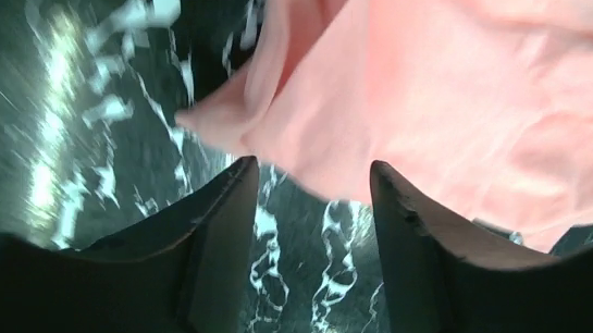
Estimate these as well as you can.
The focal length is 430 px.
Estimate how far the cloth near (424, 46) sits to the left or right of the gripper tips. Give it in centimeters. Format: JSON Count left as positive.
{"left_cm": -5.9}

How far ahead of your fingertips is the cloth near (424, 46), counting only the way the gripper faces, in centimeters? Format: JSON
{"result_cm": 9.9}

